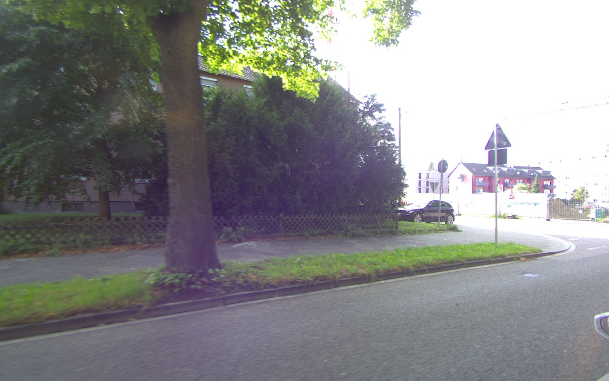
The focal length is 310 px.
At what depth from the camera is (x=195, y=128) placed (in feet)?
15.6

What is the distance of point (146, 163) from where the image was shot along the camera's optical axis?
10512mm

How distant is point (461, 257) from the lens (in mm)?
7345

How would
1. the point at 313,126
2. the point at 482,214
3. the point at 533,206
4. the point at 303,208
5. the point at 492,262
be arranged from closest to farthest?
the point at 492,262 → the point at 303,208 → the point at 313,126 → the point at 533,206 → the point at 482,214

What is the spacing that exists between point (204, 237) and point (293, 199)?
6412 mm

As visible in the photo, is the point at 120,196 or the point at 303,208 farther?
the point at 120,196

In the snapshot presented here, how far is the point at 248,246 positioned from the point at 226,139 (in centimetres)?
593

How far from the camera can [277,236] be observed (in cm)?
959

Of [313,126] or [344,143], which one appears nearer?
[344,143]

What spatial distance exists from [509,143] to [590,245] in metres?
4.85

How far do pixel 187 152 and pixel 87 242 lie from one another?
4627 mm

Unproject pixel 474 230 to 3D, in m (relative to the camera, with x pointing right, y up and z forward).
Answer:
(7.23, -1.55, 13.46)

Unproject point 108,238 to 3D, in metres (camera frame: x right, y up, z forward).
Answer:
(-4.81, -1.06, 7.56)

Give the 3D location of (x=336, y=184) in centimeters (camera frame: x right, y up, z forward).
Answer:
(109, 31, 1168)

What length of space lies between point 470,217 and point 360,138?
15764 mm

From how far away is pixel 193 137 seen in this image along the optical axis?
15.6 feet

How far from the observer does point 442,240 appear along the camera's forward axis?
1011cm

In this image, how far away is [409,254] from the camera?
24.3 feet

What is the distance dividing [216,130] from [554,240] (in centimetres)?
1270

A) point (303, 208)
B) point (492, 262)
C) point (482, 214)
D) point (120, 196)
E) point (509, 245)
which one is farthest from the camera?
point (482, 214)

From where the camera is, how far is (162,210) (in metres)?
10.4

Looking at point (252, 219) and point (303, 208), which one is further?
point (303, 208)

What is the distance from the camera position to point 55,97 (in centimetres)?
1105
